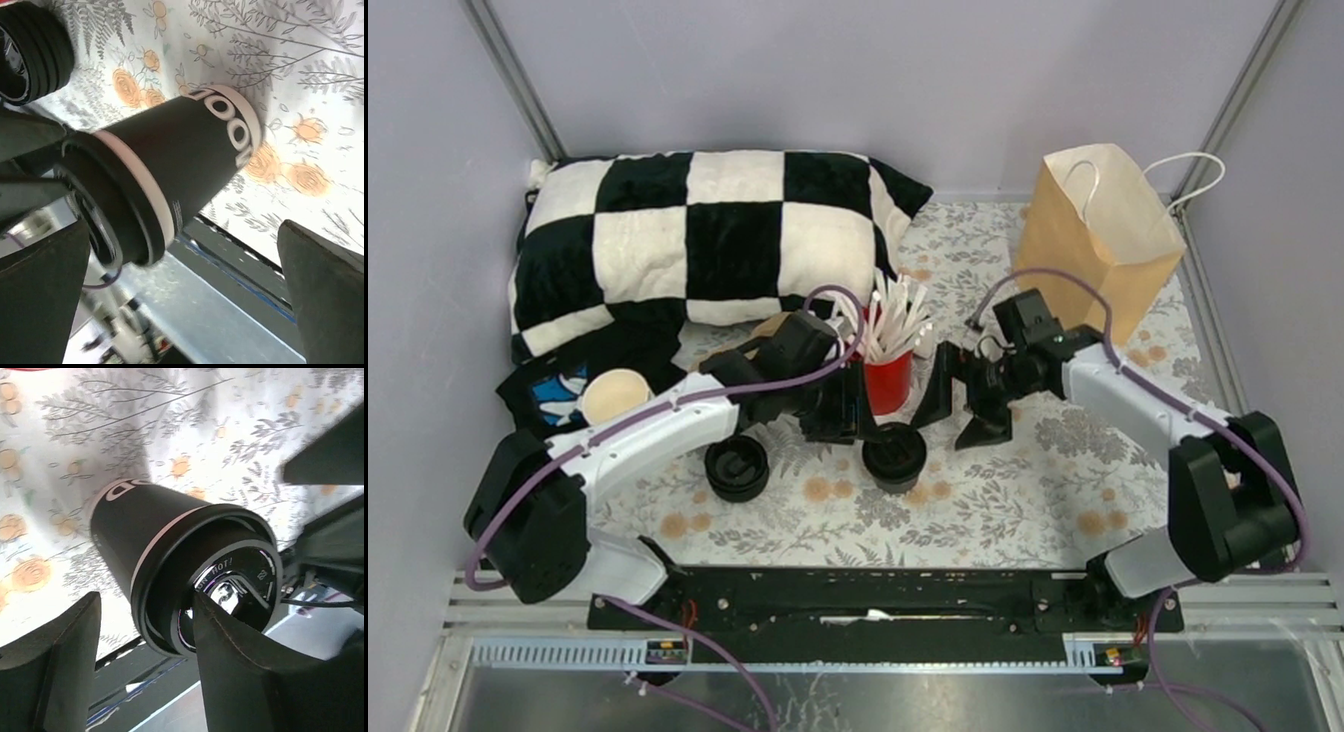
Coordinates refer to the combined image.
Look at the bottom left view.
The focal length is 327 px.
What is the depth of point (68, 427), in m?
0.206
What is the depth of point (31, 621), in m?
0.249
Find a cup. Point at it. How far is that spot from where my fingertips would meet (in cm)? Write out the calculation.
Where the fingertips would meet: pixel (147, 594), depth ~ 14.9 cm
Cup: pixel (170, 551), depth ~ 14.2 cm
Forward = object depth - fingertip depth = 14.2 - 14.9 = -0.7 cm
Right of the fingertips ~ 1.0 cm
Down from the fingertips ~ -2.0 cm
Total distance = sqrt(forward**2 + right**2 + down**2) = sqrt((-0.7)**2 + 1.0**2 + (-2.0)**2) = 2.3 cm
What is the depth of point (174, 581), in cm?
14.1
